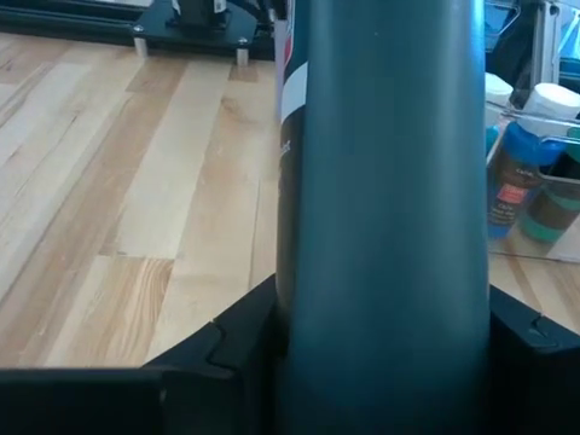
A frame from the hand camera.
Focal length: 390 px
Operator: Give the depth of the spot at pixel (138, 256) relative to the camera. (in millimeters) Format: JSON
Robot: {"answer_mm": 233}
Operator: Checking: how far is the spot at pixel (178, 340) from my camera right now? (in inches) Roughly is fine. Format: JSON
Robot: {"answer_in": 8}
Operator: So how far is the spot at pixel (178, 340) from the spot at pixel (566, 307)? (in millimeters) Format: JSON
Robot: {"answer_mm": 228}
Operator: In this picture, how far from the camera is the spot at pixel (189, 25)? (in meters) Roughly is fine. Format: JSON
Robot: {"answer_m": 0.43}
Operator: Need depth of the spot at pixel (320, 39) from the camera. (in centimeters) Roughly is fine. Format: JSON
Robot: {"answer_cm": 8}
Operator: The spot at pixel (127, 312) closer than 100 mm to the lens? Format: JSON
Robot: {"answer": false}
